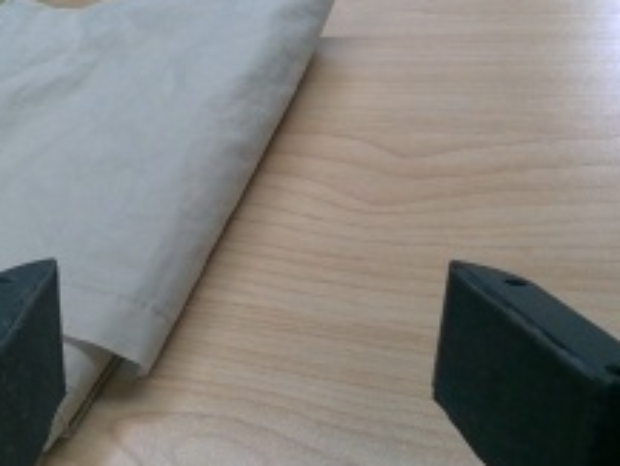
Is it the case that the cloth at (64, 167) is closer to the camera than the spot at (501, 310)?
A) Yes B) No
B
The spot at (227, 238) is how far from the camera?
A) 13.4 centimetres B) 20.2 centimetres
B
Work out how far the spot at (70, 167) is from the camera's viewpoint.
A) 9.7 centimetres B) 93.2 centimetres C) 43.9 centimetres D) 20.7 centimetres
D
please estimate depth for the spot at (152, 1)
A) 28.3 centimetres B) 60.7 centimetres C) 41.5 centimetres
A
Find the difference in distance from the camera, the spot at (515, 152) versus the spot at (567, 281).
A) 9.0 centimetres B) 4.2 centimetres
B
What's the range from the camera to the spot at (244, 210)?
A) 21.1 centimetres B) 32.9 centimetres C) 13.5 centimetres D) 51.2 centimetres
A
